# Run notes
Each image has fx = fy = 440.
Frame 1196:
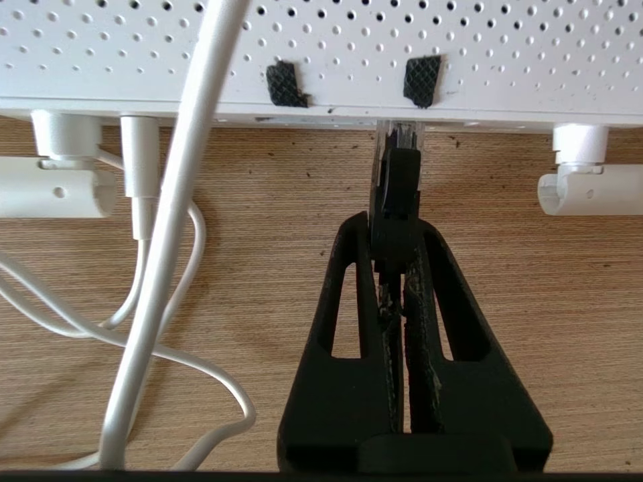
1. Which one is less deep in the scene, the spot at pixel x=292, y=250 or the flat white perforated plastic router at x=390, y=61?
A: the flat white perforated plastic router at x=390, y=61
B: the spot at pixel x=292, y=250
A
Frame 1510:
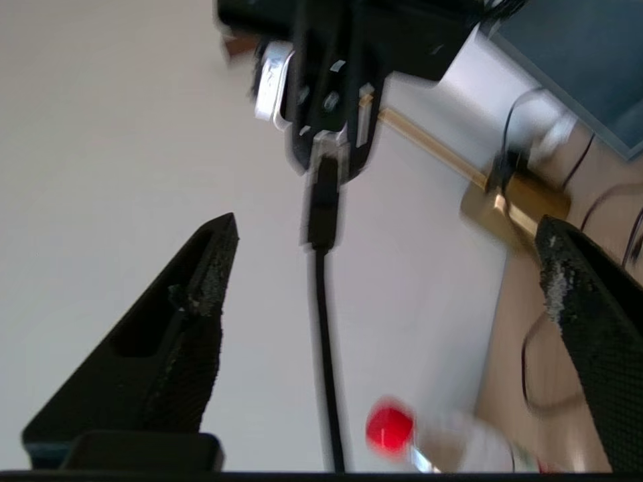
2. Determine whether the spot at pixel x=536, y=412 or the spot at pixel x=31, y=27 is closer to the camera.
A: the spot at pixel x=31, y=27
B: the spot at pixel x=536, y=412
B
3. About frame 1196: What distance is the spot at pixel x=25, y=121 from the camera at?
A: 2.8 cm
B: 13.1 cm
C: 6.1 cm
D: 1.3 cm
B
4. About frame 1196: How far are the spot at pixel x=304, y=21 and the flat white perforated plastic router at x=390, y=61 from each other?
2.0 cm
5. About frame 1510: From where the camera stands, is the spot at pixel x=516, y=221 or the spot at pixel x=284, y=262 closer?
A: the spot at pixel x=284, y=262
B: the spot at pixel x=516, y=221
A
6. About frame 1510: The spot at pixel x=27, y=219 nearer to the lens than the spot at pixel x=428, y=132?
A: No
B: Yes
B
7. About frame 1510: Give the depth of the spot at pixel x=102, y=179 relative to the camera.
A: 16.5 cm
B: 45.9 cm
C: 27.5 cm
B
